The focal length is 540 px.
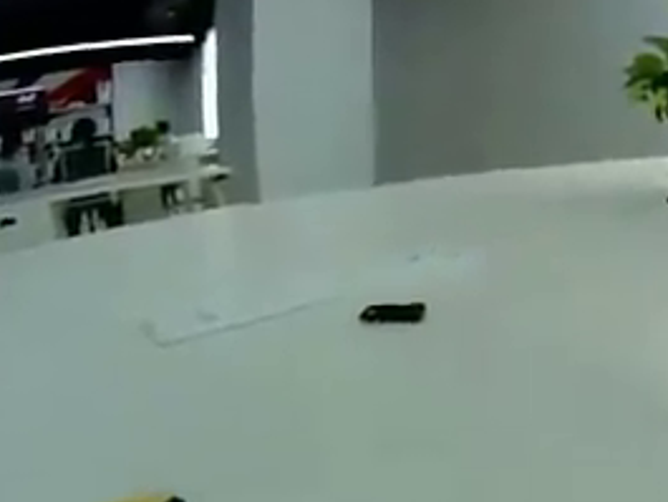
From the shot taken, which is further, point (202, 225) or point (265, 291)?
point (202, 225)

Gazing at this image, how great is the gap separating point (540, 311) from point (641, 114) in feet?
7.662

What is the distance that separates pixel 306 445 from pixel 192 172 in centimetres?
228.5

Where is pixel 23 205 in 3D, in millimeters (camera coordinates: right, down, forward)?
(-1282, -174, 1894)

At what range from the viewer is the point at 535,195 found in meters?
0.797

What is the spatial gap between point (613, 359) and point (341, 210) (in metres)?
0.571

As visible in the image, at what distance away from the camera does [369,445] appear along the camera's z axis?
215 millimetres

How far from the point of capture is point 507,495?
169 millimetres

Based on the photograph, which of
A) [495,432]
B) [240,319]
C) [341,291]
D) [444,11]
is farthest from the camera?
[444,11]

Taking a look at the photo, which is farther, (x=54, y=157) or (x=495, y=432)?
(x=54, y=157)

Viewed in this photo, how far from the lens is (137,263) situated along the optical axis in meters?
0.577

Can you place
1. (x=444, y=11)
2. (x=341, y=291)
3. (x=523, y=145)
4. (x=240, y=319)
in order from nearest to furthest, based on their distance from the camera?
(x=240, y=319)
(x=341, y=291)
(x=523, y=145)
(x=444, y=11)

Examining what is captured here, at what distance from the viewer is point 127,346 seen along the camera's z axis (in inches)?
13.56

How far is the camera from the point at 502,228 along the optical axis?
59.3 centimetres

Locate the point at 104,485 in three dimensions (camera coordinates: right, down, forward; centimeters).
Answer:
(-10.4, 9.6, 19.7)

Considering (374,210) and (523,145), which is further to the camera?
(523,145)

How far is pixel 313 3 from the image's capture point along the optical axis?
259.2cm

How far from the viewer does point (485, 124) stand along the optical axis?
3042 millimetres

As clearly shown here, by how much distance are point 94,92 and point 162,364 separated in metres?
6.143

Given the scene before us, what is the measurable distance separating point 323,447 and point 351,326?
137 mm

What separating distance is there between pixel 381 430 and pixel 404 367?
6.3 centimetres

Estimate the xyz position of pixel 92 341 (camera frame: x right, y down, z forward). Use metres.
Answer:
(-0.181, 0.064, 0.359)

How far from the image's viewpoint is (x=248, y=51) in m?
2.555
